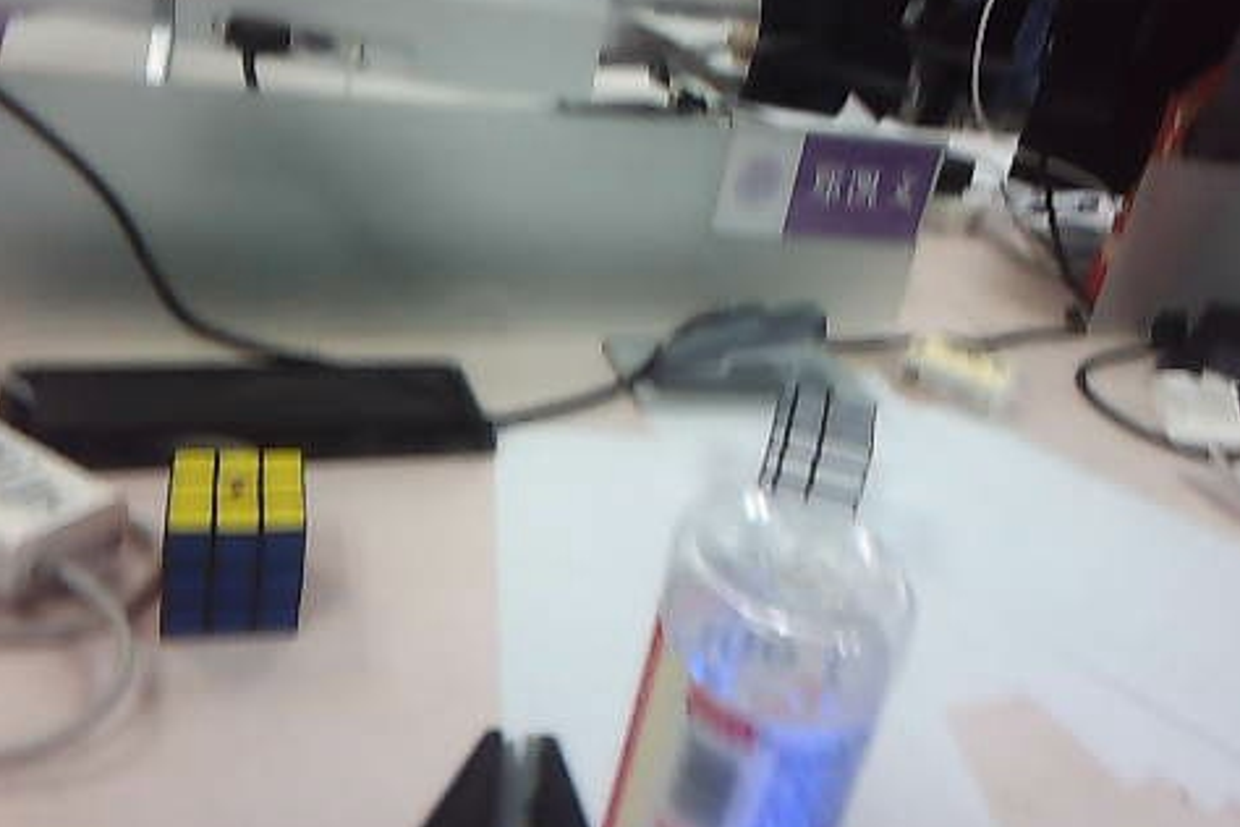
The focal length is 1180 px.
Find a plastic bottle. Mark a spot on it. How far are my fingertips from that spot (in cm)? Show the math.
Where the fingertips would meet: at (518, 754), depth ≈ 9.5 cm
Plastic bottle: at (788, 608), depth ≈ 28.9 cm
Ahead = object depth − fingertip depth = 28.9 − 9.5 = 19.4 cm
Right of the fingertips ≈ 4.7 cm
Down from the fingertips ≈ 4.2 cm
Straight-line distance = √(ahead² + right² + down²) = √(19.4² + 4.7² + 4.2²) = 20.4 cm
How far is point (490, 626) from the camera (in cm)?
56.3
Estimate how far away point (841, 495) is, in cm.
68.0
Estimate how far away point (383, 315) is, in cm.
80.6
